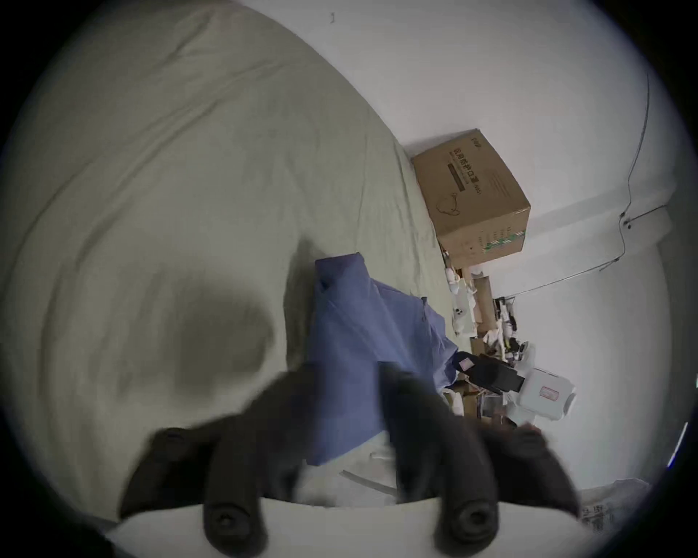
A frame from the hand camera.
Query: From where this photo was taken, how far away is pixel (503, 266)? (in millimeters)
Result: 2092 millimeters
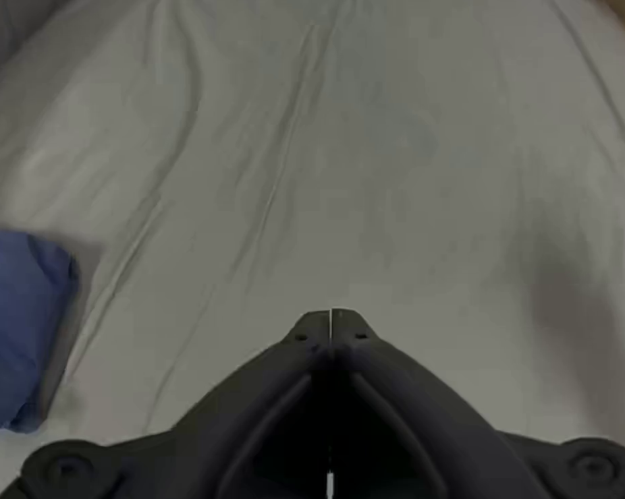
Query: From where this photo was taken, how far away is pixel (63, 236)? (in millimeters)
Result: 349 millimeters
